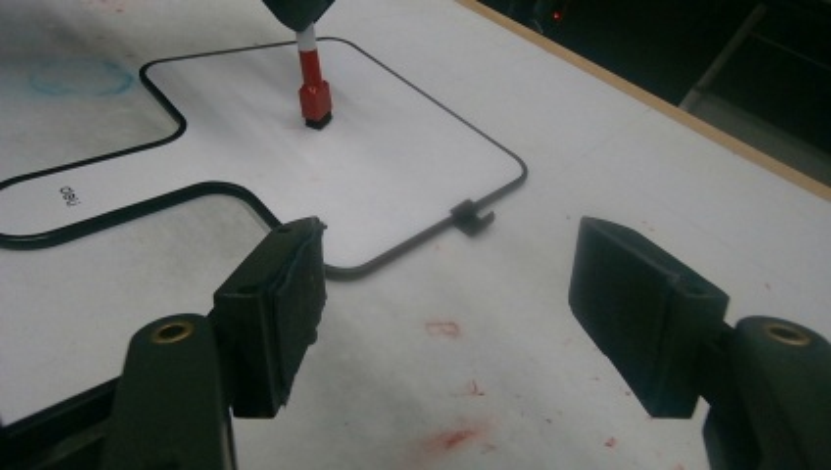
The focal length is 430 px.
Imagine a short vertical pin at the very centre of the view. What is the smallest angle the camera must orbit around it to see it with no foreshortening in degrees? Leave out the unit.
44
